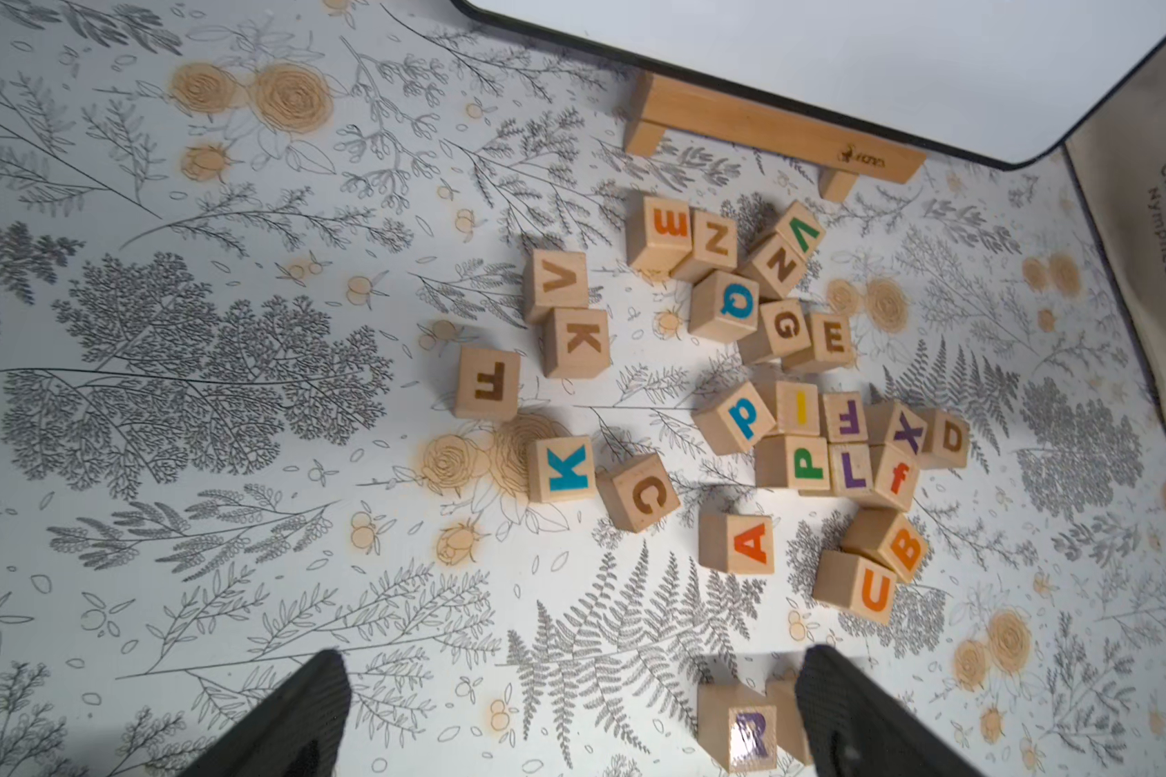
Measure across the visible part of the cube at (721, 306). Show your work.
Real size ≈ 3.7 cm
Edge pixels: (691, 303), (756, 310)
Size in pixels = √((756 - 691)² + (310 - 303)²) = 65 px
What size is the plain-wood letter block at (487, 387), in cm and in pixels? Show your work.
Real size ≈ 3.2 cm
Edge pixels: (483, 419), (493, 350)
Size in pixels = √((493 - 483)² + (419 - 350)²) = 70 px
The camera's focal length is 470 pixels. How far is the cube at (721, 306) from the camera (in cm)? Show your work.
Distance from the camera = focal length · real size / size in pixels = 470 · 3.7 / 65 = 26.8 cm
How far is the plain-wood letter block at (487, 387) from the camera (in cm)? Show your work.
Distance from the camera = focal length · real size / size in pixels = 470 · 3.2 / 70 = 21.5 cm
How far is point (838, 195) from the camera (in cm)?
34.2
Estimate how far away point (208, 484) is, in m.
0.21
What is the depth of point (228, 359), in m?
0.23
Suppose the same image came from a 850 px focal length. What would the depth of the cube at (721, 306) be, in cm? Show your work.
Distance from the camera = focal length · real size / size in pixels = 850 · 3.7 / 65 = 48.4 cm
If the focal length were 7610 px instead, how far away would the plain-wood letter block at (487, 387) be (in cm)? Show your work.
Distance from the camera = focal length · real size / size in pixels = 7610 · 3.2 / 70 = 347.9 cm
